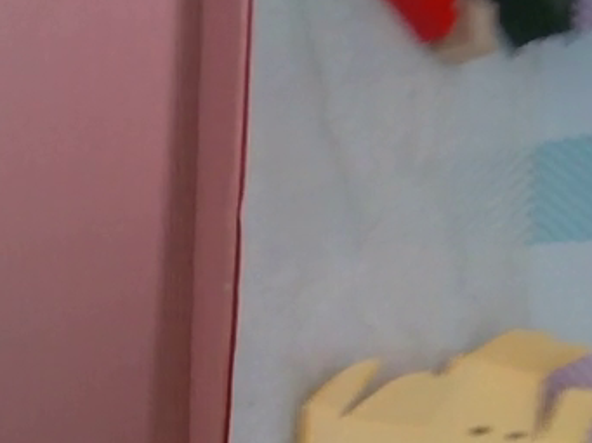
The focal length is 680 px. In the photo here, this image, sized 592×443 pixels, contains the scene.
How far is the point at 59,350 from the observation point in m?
0.134

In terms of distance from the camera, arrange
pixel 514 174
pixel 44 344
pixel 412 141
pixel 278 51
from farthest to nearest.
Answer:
1. pixel 514 174
2. pixel 412 141
3. pixel 278 51
4. pixel 44 344

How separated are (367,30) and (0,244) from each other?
29.4cm

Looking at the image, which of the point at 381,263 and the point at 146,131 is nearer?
the point at 146,131

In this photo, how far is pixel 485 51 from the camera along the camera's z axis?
45.2 centimetres

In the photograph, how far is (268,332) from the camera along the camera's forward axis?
0.981ft

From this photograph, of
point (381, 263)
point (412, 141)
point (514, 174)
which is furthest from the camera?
point (514, 174)

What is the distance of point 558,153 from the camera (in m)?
0.599

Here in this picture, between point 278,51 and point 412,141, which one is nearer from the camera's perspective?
point 278,51

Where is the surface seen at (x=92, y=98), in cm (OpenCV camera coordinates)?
(-4.3, -2.6, 14.3)

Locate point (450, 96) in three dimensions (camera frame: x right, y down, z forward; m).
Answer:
(0.099, -0.080, 0.477)

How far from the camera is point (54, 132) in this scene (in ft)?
0.464

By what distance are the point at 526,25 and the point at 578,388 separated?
275 mm

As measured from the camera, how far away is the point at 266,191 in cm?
30.7

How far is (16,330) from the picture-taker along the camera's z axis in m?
0.134

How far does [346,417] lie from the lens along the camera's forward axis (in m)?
0.339

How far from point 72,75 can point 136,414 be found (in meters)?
0.072

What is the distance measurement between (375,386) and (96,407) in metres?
0.259

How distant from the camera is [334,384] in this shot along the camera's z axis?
0.313m

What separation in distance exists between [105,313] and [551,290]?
1.648 ft

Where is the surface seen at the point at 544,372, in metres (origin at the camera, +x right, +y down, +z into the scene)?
(0.180, 0.112, 0.518)

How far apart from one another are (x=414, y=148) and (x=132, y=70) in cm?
30.3

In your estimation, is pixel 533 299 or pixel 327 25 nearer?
pixel 327 25
